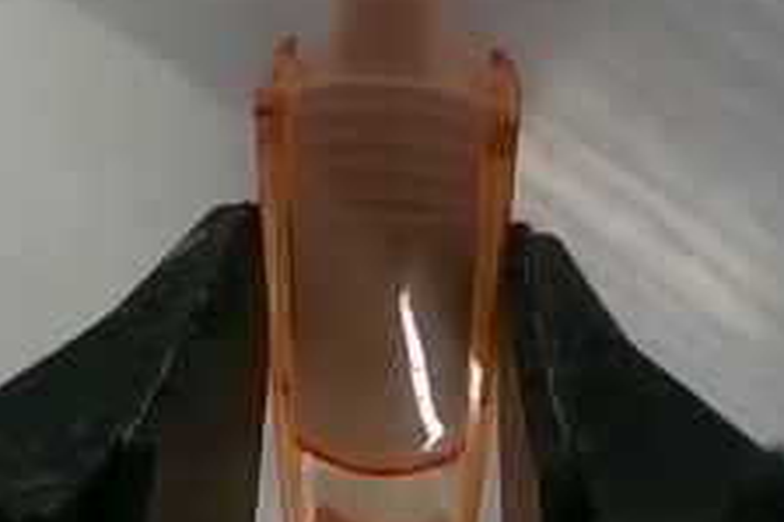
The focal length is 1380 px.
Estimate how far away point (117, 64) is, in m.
0.161
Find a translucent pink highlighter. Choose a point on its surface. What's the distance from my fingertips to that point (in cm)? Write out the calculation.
Where the fingertips would meet: at (384, 254), depth ≈ 14.9 cm
Translucent pink highlighter: at (383, 120), depth ≈ 14.0 cm
Forward = object depth - fingertip depth = 14.0 - 14.9 = -0.9 cm
Right of the fingertips ≈ 0.0 cm
Down from the fingertips ≈ -1.5 cm
Straight-line distance = sqrt(forward^2 + right^2 + down^2) = sqrt((-0.9)^2 + 0.0^2 + (-1.5)^2) = 1.7 cm
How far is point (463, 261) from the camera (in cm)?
14.7
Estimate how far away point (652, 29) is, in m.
0.159
